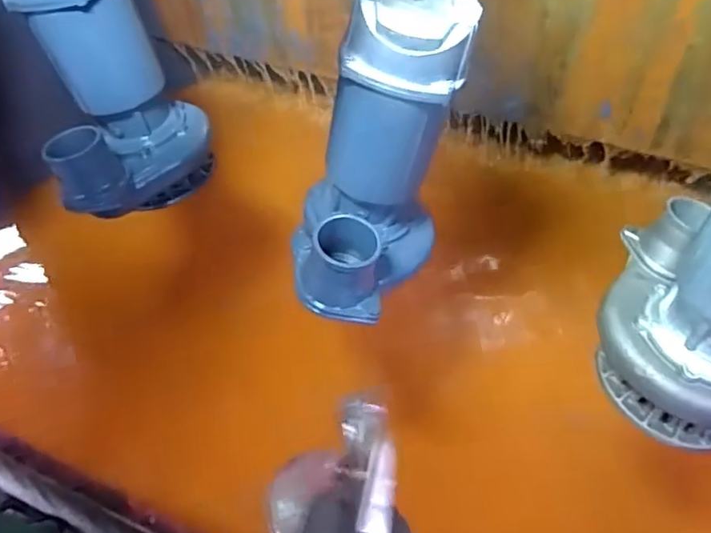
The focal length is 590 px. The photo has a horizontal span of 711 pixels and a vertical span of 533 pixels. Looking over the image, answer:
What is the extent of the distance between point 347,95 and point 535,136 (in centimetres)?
103.6

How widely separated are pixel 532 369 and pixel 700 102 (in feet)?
2.249

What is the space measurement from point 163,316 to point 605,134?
1242mm

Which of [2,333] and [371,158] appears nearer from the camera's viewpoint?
[371,158]

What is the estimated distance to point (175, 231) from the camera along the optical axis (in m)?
1.708

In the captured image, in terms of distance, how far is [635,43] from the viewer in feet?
3.846

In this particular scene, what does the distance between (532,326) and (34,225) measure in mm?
1328

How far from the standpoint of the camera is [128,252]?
1.698 m

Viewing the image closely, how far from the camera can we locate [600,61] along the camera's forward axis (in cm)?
122.1

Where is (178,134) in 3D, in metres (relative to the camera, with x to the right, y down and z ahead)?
(-0.256, -0.195, 0.845)

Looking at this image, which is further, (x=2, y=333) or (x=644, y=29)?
(x=2, y=333)

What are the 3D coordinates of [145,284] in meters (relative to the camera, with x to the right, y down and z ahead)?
(-0.582, 0.039, 1.684)

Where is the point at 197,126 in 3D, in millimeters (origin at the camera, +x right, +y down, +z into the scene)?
(-236, -212, 871)

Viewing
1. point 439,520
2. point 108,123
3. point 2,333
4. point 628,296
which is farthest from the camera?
point 2,333

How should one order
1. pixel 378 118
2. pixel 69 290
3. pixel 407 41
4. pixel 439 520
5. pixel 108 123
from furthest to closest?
1. pixel 69 290
2. pixel 439 520
3. pixel 108 123
4. pixel 378 118
5. pixel 407 41

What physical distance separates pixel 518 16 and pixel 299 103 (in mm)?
856

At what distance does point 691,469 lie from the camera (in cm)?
111.2

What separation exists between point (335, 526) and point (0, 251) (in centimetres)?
149.3

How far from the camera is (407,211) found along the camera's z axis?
737mm

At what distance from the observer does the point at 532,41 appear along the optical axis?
1237 mm

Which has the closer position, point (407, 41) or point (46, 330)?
point (407, 41)

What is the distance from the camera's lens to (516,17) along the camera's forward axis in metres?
1.212

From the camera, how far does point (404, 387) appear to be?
1.271 metres
